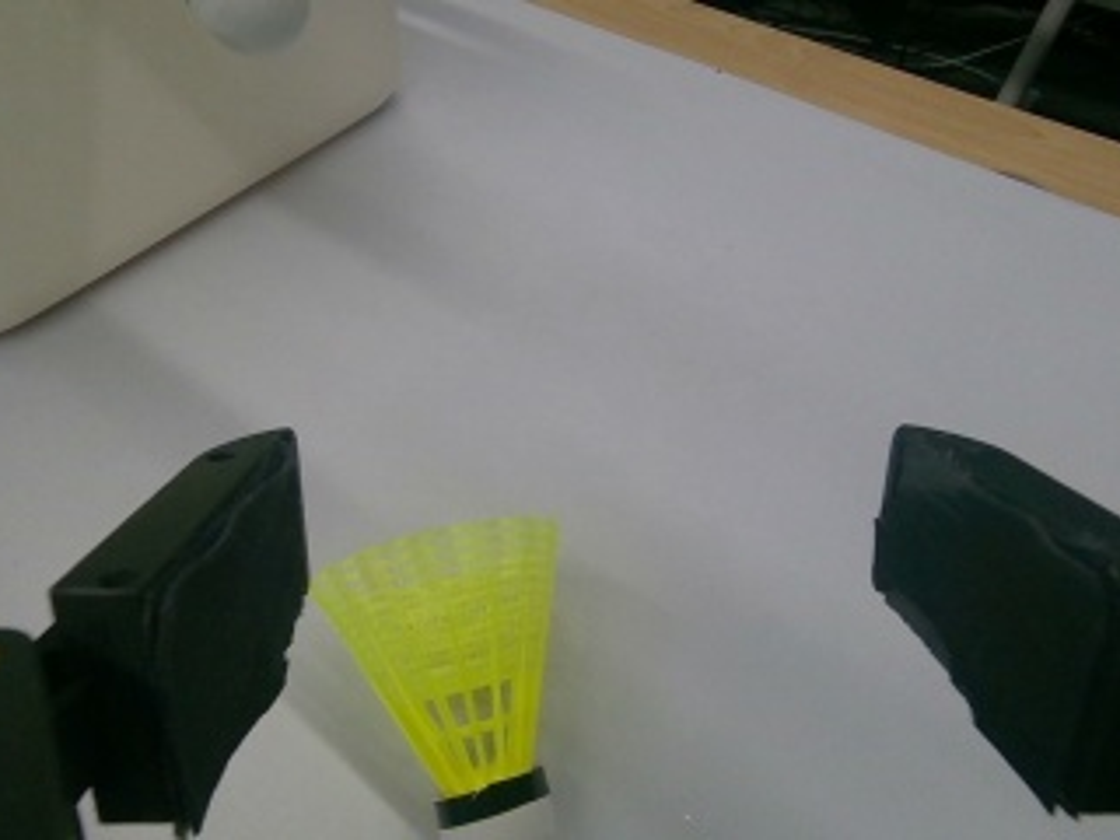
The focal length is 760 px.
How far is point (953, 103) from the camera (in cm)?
41.8
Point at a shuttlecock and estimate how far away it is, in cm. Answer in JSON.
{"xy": [439, 600], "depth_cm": 16.8}
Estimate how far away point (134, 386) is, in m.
0.27
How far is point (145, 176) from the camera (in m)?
0.28
